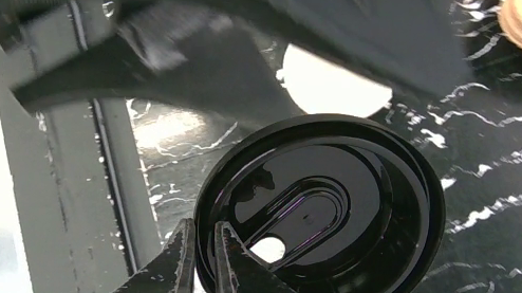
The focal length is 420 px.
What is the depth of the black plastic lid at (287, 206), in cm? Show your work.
Physical size ≈ 8.7 cm
Endpoints: (197, 206), (444, 206)
Size in pixels = 444 − 197 = 247 px
Distance from the camera = focal length × physical size ÷ size in pixels = 420 × 8.7 ÷ 247 = 14.8 cm
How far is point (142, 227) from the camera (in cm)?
44.8
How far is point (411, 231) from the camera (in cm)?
15.1
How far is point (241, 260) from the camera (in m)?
0.105
